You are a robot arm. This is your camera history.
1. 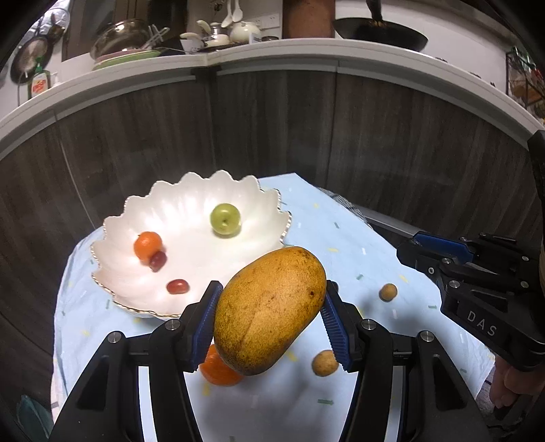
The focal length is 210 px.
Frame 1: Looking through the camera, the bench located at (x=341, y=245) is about 31.3 cm away.
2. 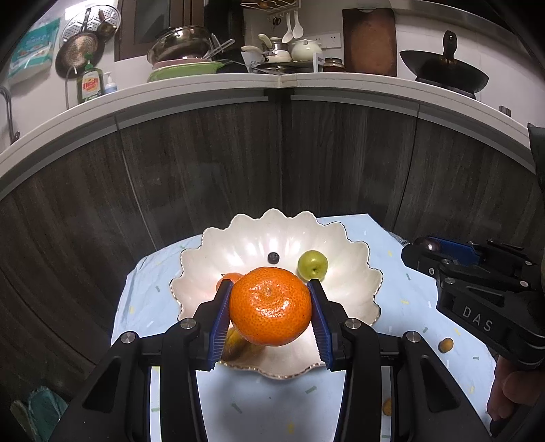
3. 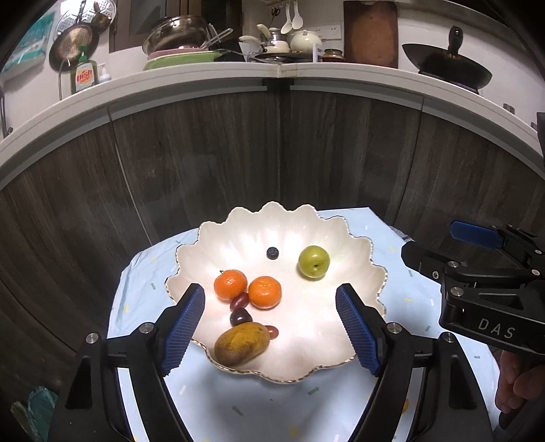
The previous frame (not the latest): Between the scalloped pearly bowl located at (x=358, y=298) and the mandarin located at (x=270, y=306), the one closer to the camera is the mandarin.
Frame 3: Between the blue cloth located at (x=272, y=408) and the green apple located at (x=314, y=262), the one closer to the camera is the blue cloth.
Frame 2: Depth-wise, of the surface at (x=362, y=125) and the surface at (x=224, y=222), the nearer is the surface at (x=362, y=125).
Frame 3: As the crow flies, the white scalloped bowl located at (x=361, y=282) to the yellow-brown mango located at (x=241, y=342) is 18.3 cm.
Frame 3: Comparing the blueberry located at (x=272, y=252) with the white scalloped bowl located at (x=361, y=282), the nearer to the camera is the white scalloped bowl.
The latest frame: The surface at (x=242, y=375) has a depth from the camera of 20.6 cm.
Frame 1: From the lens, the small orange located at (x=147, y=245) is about 25.7 cm away.
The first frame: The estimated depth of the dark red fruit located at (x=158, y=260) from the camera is 26.6 cm.
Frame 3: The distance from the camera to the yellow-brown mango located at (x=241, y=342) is 18.1 cm.
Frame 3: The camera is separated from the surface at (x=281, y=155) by 62.3 cm.
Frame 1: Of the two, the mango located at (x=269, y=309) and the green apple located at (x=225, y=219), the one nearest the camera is the mango.
